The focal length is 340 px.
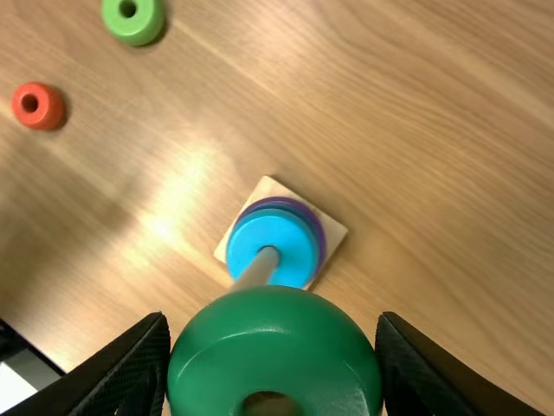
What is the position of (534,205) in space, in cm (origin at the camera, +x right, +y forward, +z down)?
(21.9, 27.6, -0.3)

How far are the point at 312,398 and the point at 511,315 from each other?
11.38 inches

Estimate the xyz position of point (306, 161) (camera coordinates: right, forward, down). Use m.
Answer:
(0.031, 0.297, -0.042)

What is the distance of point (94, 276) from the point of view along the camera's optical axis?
1.074 feet

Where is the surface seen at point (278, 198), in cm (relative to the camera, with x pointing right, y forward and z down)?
(0.5, 26.8, -0.9)

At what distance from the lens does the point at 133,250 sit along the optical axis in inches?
12.63

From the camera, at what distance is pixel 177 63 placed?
1.002 feet

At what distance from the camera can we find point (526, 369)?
11.22 inches

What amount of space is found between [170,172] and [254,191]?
0.280 ft

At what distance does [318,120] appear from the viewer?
0.962ft

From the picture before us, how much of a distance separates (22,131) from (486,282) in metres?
0.454

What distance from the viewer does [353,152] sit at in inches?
11.46

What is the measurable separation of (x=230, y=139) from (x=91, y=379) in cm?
26.1

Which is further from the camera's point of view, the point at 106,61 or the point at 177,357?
the point at 106,61

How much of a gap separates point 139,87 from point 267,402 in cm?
30.7

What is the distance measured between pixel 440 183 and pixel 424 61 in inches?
4.07

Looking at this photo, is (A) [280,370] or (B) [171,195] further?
(B) [171,195]

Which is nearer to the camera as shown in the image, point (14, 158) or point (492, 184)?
point (492, 184)

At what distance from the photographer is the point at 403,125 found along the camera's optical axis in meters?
0.285

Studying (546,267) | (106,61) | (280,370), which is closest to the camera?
(280,370)

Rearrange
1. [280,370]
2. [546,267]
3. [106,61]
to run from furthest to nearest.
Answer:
[106,61] > [546,267] > [280,370]

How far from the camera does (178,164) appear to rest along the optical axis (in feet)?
1.019

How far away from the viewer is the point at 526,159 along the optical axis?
275mm
